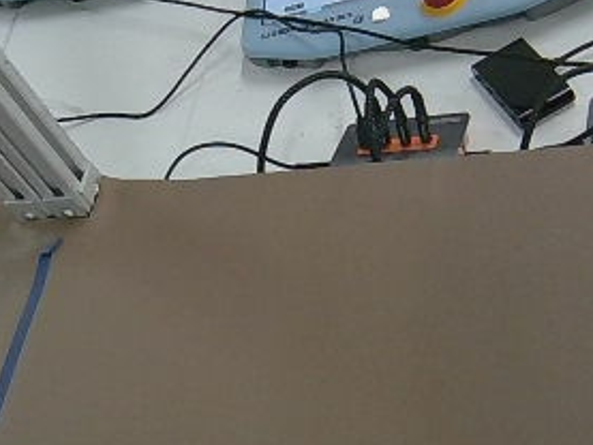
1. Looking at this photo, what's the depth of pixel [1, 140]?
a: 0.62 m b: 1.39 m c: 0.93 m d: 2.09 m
a: 0.62 m
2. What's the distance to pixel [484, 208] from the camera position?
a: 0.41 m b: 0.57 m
b: 0.57 m
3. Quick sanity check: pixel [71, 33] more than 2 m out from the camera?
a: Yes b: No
b: No
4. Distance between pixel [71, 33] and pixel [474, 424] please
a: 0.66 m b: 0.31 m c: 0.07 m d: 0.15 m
a: 0.66 m
